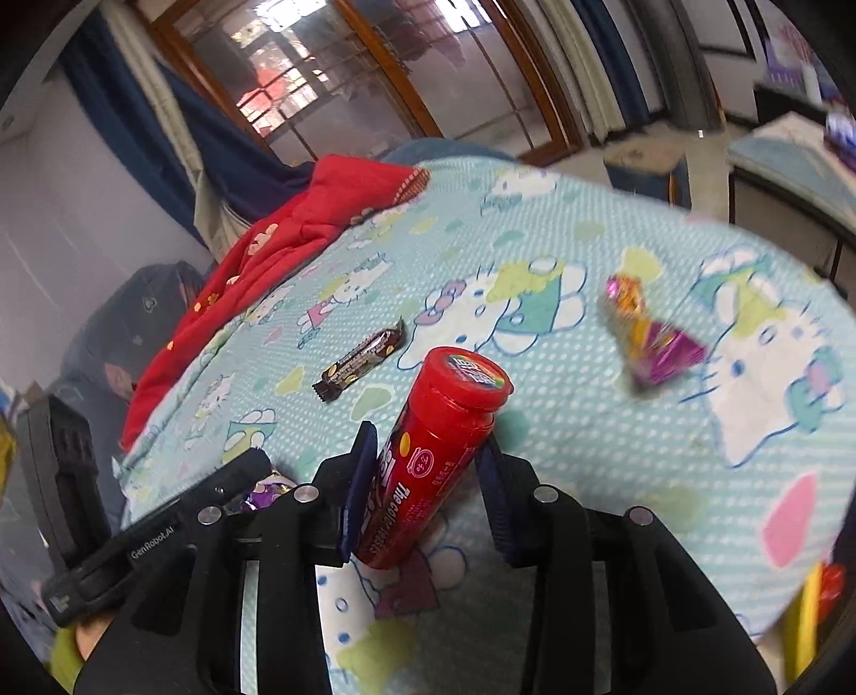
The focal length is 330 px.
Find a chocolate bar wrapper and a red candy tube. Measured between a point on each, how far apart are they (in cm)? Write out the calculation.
Chocolate bar wrapper: at (360, 365), depth: about 22.6 cm
Red candy tube: at (435, 455), depth: about 9.8 cm
Gap in the image plane: about 5.3 cm
Depth gap = 22.6 - 9.8 = 12.8 cm
Distance = sqrt(gap in the image plane^2 + depth gap^2) = sqrt(5.3^2 + 12.8^2) = 13.9 cm
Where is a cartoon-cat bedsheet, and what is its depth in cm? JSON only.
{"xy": [589, 428], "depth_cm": 12.6}
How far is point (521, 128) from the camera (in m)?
1.589
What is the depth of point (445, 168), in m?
0.430
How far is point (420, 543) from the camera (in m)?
0.127
